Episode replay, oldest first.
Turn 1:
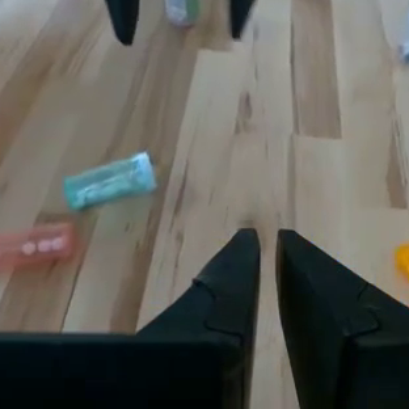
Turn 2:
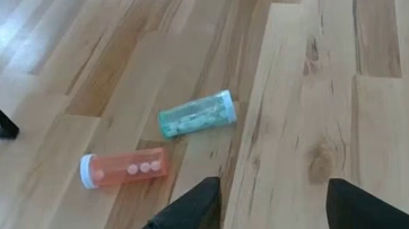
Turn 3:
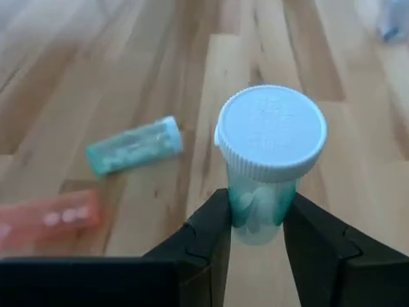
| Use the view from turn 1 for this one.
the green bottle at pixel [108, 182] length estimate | 64 mm |
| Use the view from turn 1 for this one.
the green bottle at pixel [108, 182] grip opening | 26 mm |
